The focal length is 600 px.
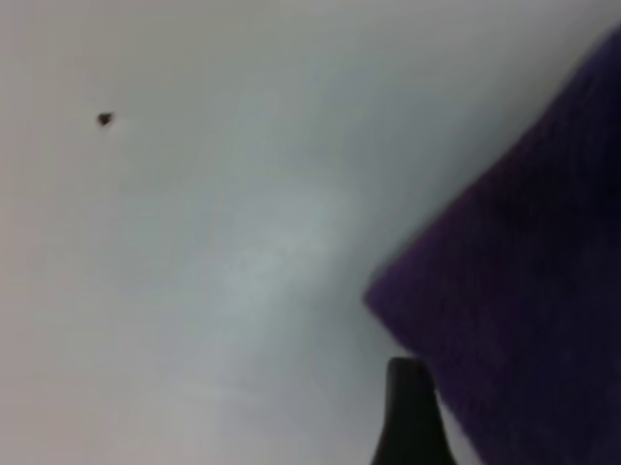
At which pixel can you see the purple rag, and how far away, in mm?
[529, 240], 178 mm

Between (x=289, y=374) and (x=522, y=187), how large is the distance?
0.09 metres

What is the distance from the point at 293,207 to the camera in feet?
0.60

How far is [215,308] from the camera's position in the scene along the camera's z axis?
18.7 centimetres

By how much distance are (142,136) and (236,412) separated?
0.297 ft

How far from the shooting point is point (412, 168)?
0.595ft

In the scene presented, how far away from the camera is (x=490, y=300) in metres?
0.18

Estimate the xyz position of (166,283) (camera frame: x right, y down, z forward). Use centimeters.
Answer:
(-4.5, 1.6, 18.7)

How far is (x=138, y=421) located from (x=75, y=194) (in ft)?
0.24

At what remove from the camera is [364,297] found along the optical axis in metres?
0.19

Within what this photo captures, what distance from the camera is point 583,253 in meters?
0.18

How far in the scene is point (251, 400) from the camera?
19.1 cm

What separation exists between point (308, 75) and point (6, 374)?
0.13 m

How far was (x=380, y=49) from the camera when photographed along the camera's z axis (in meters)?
0.18

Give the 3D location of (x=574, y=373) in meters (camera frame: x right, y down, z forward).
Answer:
(0.079, 0.042, 0.182)
